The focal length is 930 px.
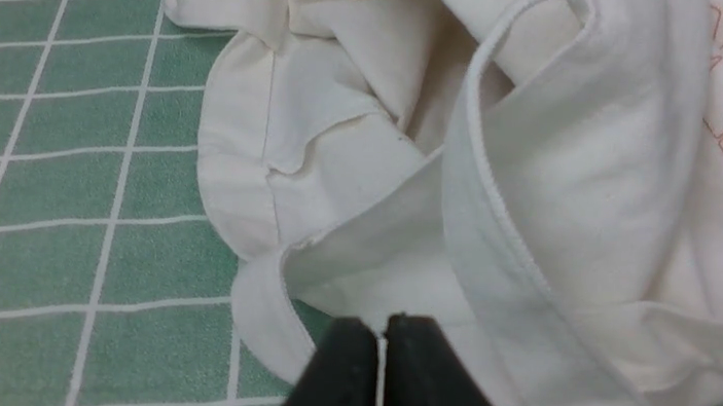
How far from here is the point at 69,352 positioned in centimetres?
29.1

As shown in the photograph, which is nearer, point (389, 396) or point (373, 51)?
point (389, 396)

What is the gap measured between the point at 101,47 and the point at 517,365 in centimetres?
26.9

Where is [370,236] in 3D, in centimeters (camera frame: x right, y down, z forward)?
(0.3, 1.0, 26.2)

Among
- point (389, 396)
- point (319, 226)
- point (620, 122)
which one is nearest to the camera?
point (389, 396)

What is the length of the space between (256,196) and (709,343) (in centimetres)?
16.2

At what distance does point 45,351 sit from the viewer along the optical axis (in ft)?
0.958

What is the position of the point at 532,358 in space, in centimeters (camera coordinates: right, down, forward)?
(4.0, 3.6, 21.8)

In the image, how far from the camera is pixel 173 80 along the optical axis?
39.4 centimetres

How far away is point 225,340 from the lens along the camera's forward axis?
0.293 m

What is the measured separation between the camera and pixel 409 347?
0.346 ft

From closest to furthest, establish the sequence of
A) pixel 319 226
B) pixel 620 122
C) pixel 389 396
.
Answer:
pixel 389 396 → pixel 620 122 → pixel 319 226

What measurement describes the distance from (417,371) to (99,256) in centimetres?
24.1

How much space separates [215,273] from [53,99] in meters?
0.127

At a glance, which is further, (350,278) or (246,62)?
(246,62)

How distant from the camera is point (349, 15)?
1.221 ft

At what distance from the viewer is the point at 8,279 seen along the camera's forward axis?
0.314 metres

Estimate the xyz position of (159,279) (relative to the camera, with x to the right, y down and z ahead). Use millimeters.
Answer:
(-67, 25, 312)

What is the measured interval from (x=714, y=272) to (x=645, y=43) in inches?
2.86

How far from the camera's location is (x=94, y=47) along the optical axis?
41.3 centimetres

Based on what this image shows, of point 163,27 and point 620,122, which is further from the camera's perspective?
point 163,27

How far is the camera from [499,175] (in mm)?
244

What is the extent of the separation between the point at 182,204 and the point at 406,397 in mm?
254
